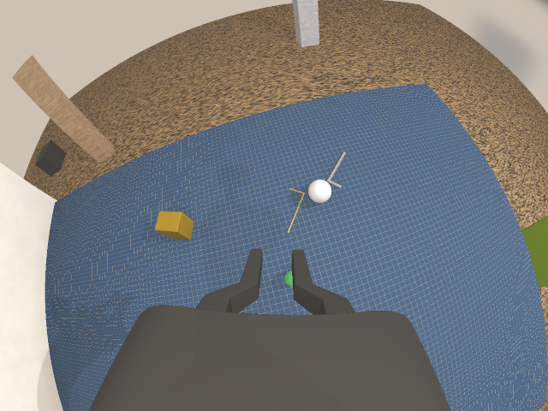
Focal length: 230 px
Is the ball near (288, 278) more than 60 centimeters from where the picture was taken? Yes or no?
No
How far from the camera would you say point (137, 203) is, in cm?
Maybe 45 centimeters.
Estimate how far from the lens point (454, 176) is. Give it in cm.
The camera is 37 centimeters from point (454, 176).
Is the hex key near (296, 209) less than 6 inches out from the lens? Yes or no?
No
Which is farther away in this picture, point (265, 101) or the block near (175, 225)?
That would be point (265, 101).
